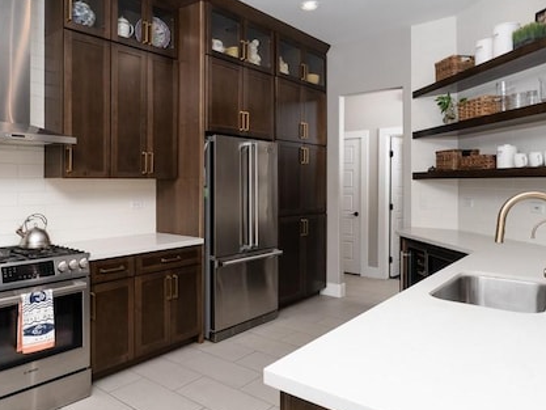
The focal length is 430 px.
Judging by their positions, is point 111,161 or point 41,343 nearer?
point 41,343

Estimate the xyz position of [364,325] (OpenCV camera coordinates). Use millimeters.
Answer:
(277, 369, 1369)

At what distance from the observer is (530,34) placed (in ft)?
9.88

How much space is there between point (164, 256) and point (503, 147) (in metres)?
2.71

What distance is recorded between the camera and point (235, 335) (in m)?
3.83

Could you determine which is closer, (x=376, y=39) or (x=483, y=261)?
(x=483, y=261)

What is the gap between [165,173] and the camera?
11.6 ft

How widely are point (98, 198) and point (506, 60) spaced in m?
3.23

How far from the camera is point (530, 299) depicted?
2.05m

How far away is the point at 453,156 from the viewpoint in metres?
3.93

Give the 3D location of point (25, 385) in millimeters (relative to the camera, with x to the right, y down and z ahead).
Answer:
(-1409, 1027, 2360)

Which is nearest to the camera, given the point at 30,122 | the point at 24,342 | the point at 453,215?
the point at 24,342

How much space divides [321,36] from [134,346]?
371 centimetres

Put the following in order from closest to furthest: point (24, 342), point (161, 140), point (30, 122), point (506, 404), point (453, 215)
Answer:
point (506, 404) < point (24, 342) < point (30, 122) < point (161, 140) < point (453, 215)

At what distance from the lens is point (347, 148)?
670 cm

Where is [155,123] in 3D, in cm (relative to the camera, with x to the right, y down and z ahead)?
(-98, -67, 342)

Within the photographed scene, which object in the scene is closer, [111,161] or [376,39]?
[111,161]

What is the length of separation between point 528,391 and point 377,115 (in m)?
5.72

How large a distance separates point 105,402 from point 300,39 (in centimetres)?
388

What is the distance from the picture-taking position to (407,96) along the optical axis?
454 cm

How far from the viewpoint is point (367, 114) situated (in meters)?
6.46

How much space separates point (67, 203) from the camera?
3182 mm

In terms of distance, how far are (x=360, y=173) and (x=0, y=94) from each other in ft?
16.6
